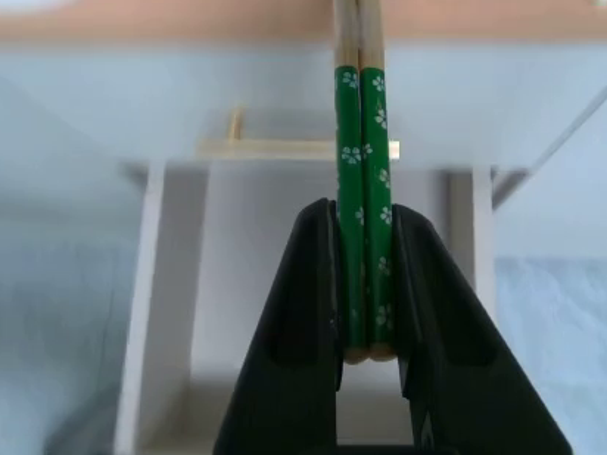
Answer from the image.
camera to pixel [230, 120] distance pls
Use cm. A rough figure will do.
~35cm.

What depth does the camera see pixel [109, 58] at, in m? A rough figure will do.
~0.27m.

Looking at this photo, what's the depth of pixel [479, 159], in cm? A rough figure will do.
~41cm.

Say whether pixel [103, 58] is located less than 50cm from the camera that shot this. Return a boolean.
True

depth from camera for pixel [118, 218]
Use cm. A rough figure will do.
~64cm.

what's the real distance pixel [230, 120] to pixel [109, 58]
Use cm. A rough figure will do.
~9cm.

